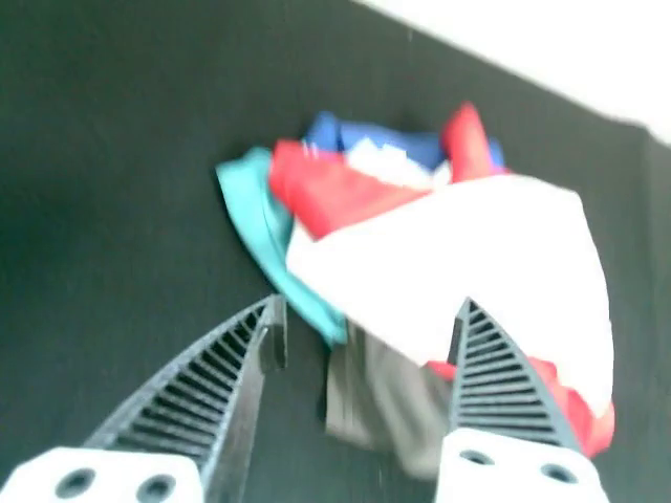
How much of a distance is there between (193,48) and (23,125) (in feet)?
0.53

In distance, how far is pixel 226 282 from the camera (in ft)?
1.10

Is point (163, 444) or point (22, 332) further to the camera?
point (22, 332)

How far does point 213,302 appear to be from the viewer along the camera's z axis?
1.080ft

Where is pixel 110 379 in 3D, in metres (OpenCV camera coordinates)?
(-0.144, 0.082, 0.306)

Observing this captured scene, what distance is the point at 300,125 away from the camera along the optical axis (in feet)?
1.33

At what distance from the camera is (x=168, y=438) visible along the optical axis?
8.5 centimetres

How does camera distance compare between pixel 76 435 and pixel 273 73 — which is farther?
pixel 273 73

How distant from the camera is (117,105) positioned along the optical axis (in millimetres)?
415

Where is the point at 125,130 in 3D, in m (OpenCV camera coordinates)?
(-0.177, -0.103, 0.401)

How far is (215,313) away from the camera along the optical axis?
1.067 feet

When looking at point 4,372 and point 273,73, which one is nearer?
point 4,372

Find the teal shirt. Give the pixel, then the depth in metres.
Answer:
[252, 216], 0.359 metres

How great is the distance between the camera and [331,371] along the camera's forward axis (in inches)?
13.73

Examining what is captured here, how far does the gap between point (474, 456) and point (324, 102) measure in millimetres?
380

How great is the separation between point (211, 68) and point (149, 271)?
210 millimetres

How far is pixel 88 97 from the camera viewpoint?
0.42 metres

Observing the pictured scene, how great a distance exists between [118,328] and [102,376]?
0.106ft
